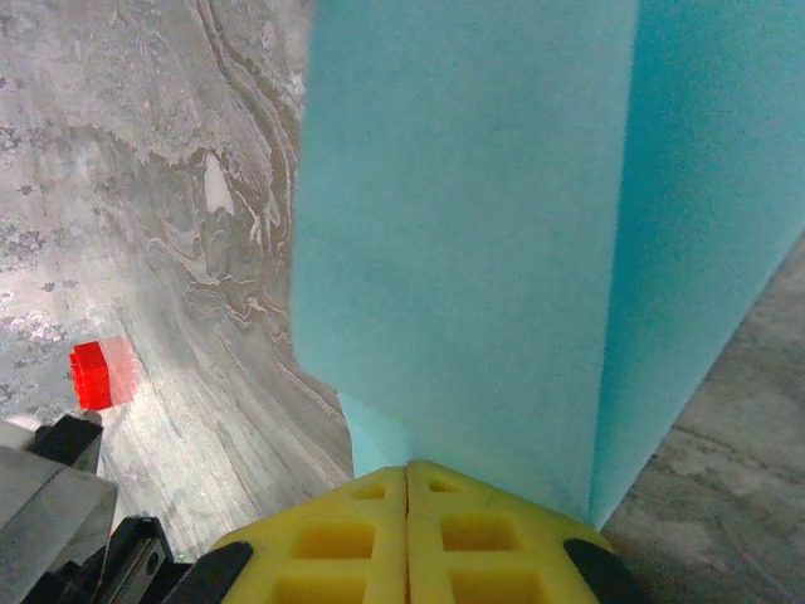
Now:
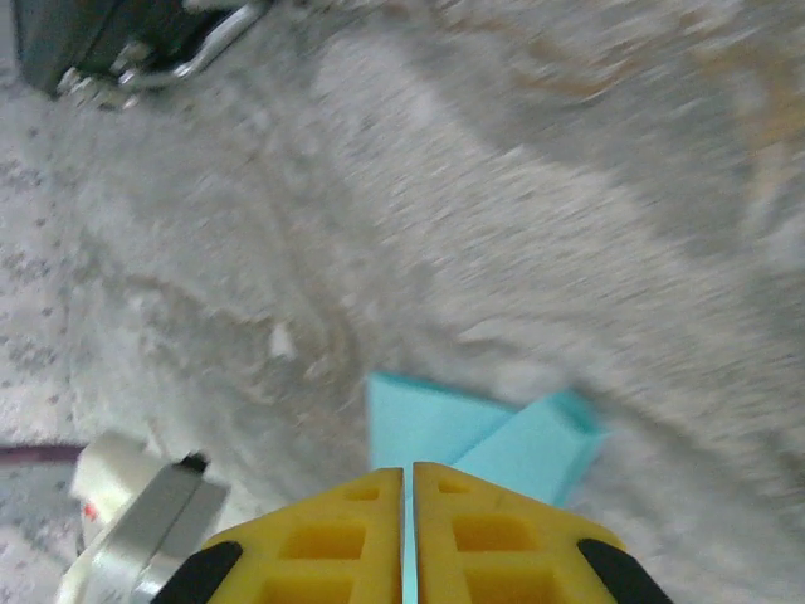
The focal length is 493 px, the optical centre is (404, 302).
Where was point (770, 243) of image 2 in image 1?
out of view
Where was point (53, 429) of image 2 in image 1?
[53, 318]
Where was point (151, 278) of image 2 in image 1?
[87, 124]
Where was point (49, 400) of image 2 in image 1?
[44, 287]
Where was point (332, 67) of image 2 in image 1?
out of view
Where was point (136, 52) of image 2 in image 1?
out of view
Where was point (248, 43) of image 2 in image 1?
out of view
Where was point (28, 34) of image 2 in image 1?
out of view
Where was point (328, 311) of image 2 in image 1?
[270, 116]
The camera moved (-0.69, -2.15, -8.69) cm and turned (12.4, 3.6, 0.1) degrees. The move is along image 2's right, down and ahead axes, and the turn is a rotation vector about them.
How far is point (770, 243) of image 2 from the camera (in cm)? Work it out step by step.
Match in image 1: out of view, so can't triangulate
Depth ≈ 9.6 cm
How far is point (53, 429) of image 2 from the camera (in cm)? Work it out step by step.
Match in image 1: (53, 318)
Lens distortion: small
Corrected for the turn = (53, 318) rotated by (-12.4, -3.6, -0.1) degrees = (-8, 432)
Parallax in x = -8 − 53 = -61 px
Pixels from centre = -8 − 404 = -412 px
Depth = (focal length × move right − pixels from centre × move ahead) / parallax = (493 × (-0.69) − (-412) × (-8.69)) / (-61) = (-340.17 − 3580.28) / (-61) = -3920.45 / (-61) = 64.3 cm
